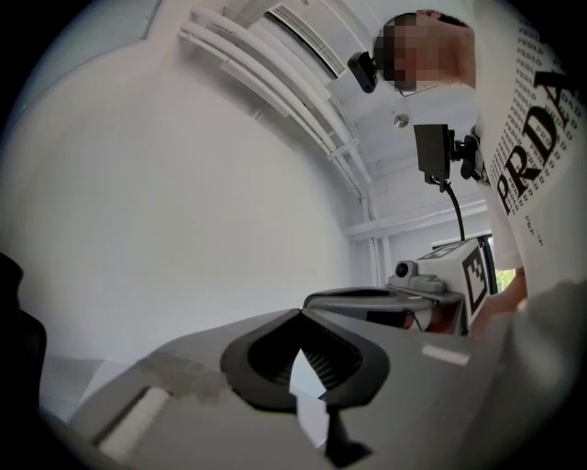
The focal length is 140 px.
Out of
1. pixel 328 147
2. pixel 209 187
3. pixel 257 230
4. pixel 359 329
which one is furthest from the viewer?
pixel 328 147

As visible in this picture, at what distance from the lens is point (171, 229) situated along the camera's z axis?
2.002 ft

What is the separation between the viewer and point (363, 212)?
207.6 cm

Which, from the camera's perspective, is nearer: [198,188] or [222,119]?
[198,188]

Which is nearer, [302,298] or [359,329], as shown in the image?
[359,329]

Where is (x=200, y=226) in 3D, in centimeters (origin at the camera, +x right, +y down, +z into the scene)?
(-54.9, -5.8, 72.6)

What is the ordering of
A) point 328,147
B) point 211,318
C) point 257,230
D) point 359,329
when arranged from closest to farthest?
1. point 359,329
2. point 211,318
3. point 257,230
4. point 328,147

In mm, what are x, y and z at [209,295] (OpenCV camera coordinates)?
(-477, 336, 682)

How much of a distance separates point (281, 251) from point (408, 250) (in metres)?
1.857

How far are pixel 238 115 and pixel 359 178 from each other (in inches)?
72.23

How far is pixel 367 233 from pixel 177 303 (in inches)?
84.39

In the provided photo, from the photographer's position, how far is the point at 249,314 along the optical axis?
81.6cm

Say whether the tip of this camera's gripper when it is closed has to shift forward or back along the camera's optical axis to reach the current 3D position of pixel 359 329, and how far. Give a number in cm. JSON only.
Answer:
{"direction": "back", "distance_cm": 4.4}

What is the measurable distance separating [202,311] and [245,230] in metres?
0.570

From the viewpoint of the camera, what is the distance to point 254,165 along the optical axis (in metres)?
1.076

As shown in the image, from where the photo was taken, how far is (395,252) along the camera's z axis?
176.3 centimetres

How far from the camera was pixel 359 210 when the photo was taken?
7.140 ft

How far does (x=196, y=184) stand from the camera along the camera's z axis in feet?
2.439

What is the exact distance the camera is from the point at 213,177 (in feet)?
2.703

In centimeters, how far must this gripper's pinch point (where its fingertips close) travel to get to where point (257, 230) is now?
93.0

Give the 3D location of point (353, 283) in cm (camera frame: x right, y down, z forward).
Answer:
(89.5, 70.5, 191.1)

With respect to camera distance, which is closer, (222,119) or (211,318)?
(211,318)

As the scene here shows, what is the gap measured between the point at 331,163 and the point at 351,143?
0.752 m

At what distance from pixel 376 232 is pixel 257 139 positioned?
1871 millimetres

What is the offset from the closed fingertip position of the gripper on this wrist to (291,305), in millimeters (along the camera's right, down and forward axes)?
(-27, 518, 961)

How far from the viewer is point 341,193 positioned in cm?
217.9

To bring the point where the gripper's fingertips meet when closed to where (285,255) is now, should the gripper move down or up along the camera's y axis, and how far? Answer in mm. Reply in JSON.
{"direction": "down", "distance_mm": 110}
